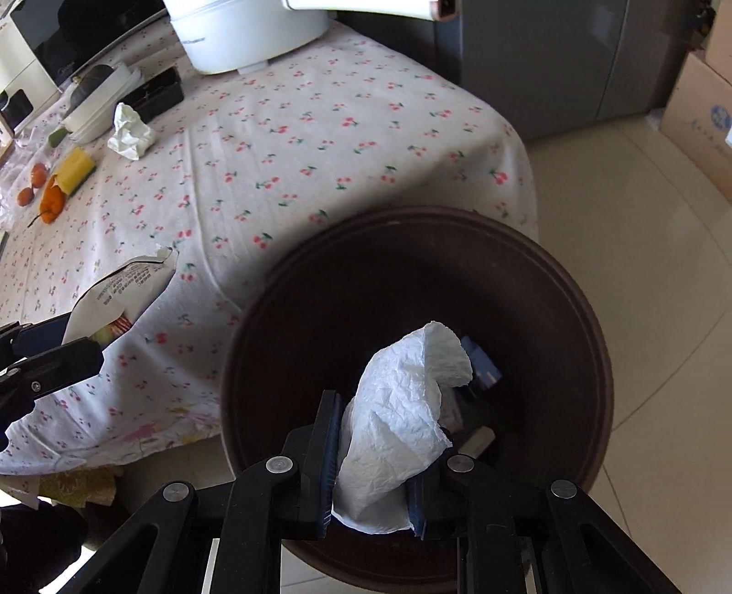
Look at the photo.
The estimated depth of the surface at 453,583 from the camera is 0.13 metres.
The surface at 489,209 lies at roughly 0.27 metres from the camera.
The surface at 377,95 sits 0.27 metres from the camera.
The distance from the camera to the surface at 136,156 is 0.28 metres.
Of the surface at 501,368 and the surface at 289,261, the one nearer the lens is the surface at 289,261.
